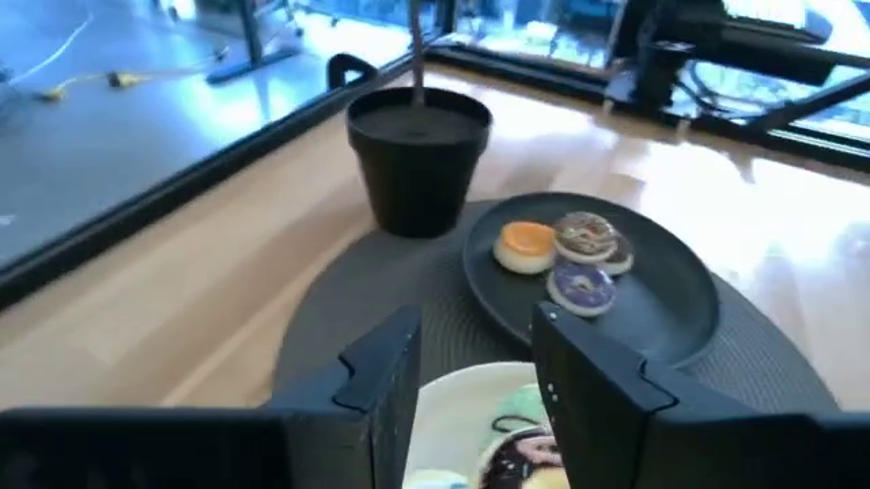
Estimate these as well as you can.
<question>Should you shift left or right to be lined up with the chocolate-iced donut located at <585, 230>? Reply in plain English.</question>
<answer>The side of the gripper that the chocolate-iced donut located at <585, 230> is on is the right.</answer>
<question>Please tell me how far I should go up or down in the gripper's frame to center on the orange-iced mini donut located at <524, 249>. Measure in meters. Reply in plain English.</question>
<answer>The gripper's vertical error to the orange-iced mini donut located at <524, 249>, expressed in its own frame, is 0.064 meters down.</answer>
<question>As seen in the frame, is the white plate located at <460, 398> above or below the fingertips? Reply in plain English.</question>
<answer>In the frame, the white plate located at <460, 398> is below the fingertips.</answer>
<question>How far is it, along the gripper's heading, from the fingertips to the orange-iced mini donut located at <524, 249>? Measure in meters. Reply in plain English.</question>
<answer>The remaining forward travel before the fingers are even with the orange-iced mini donut located at <524, 249> is 0.231 meters.</answer>
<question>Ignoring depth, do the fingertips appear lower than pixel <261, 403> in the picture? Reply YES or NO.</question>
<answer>NO.</answer>
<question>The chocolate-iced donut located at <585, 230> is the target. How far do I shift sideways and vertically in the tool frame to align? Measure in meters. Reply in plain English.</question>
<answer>To line the gripper up with the chocolate-iced donut located at <585, 230> in its own frame, it should move 0.103 meters right and 0.048 meters down.</answer>
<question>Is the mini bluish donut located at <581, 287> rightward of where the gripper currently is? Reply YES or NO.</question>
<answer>YES</answer>
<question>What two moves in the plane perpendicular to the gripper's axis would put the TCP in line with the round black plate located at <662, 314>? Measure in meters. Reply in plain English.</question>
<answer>Aligning the claw with the round black plate located at <662, 314> in gripper coordinates takes 0.160 meters right and 0.106 meters down.</answer>
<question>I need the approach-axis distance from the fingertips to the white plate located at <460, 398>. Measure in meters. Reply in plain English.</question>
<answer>The gripper's remaining advance to be level with the white plate located at <460, 398> is 0.112 meters.</answer>
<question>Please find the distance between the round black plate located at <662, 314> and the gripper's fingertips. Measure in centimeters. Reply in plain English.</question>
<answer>The round black plate located at <662, 314> lies roughly 27.9 centimeters from the fingertips.</answer>
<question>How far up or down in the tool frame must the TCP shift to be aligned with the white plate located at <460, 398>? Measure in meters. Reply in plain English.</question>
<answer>The up/down offset of the white plate located at <460, 398> from the tool axis, in the gripper's own frame, is 0.112 meters down.</answer>
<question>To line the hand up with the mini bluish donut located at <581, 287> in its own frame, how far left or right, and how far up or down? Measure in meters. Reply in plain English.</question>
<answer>The alignment correction needed for the mini bluish donut located at <581, 287> in the end effector's frame is 0.095 meters right and 0.083 meters down.</answer>
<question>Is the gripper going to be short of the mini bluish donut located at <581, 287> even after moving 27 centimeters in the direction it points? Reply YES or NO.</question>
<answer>NO</answer>
